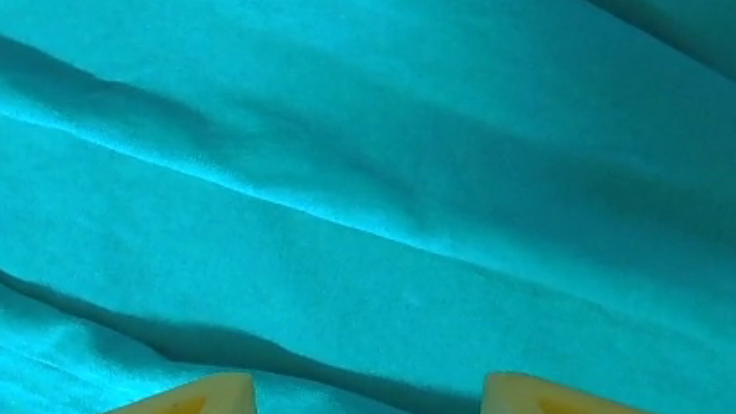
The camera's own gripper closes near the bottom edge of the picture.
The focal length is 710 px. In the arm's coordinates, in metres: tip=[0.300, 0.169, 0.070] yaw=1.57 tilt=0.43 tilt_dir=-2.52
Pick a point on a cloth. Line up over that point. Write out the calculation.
Cloth: pixel (364, 89)
Where the gripper would land: (435, 280)
Offset right in the image: about -0.014 m
Offset up in the image: about 0.040 m
Image right, in the arm's axes = (cos(yaw), sin(yaw)) = (cos(1.57), sin(1.57)) = (0.001, 1.000)
Image up, in the arm's axes = (-sin(yaw), cos(yaw)) = (-1.000, 0.001)
Move = offset right * image right + offset up * image up = -0.014 * (0.001, 1.000) + 0.040 * (-1.000, 0.001) = (-0.040, -0.014) m
Target = tip + move = (0.300, 0.169) + (-0.040, -0.014) = (0.260, 0.155) m
Distance to move = sqrt((-0.040)^2 + (-0.014)^2) = 0.042 m
Already lined up (within 0.02 m)? 0.042 >= 0.02, so no
